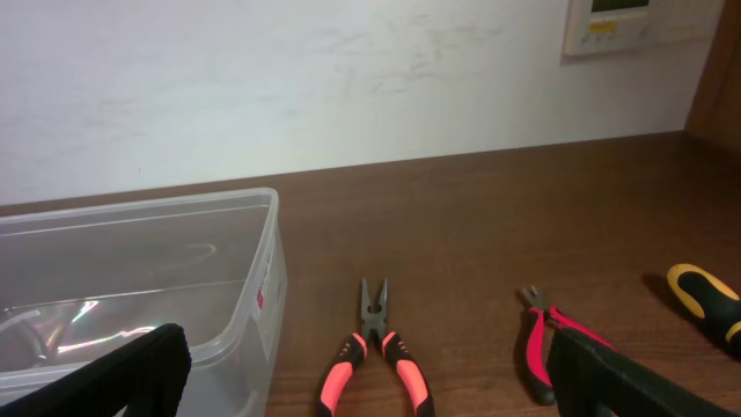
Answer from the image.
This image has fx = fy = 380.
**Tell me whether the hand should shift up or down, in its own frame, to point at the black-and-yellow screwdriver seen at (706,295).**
Move down.

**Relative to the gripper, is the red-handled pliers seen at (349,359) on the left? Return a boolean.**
True

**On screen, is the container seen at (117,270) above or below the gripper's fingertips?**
The container seen at (117,270) appears above the gripper's fingertips in the picture.

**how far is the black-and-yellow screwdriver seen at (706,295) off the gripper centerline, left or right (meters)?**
Around 0.258 m to the right.

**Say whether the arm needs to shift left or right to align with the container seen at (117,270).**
Looks like left.

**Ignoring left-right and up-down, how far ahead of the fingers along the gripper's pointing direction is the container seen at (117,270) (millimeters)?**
Roughly 233 mm ahead of the tips.

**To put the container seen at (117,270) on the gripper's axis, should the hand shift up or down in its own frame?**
For pointing at the container seen at (117,270), the required vertical shift in the gripper frame is down.

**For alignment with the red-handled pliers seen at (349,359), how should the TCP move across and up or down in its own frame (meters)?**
It's 0.014 m to the left and 0.146 m down in the gripper's frame.

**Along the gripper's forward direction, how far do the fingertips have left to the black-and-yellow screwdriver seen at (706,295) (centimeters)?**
Roughly 16.0 cm.

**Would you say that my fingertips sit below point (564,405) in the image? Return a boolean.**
False.

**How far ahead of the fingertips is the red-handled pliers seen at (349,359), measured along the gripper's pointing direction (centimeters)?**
Close to 13.3 cm.

